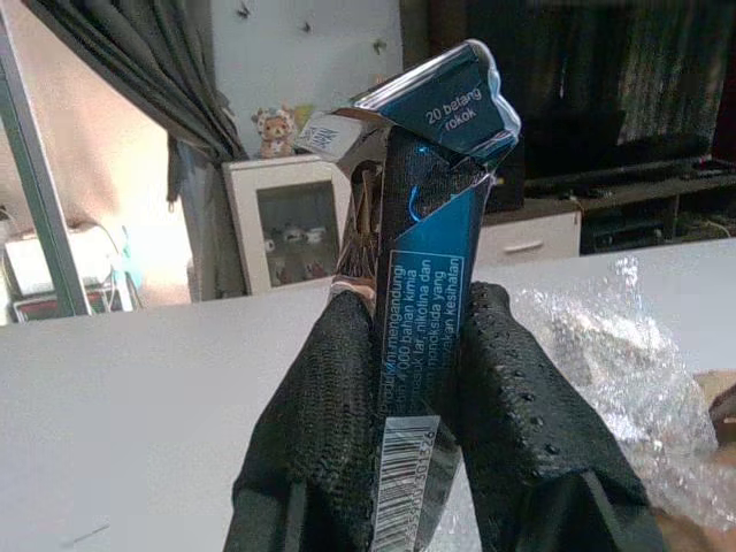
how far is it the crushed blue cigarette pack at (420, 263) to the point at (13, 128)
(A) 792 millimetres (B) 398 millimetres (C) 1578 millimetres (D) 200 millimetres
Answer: C
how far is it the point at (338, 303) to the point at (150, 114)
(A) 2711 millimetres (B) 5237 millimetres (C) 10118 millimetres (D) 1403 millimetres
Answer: D
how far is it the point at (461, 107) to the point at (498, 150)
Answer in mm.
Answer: 10 millimetres
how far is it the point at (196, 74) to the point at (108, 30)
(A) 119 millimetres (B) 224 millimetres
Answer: B
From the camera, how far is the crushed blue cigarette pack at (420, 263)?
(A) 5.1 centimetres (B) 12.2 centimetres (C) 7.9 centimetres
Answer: C
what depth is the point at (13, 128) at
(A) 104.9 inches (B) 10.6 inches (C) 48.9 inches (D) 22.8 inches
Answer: C
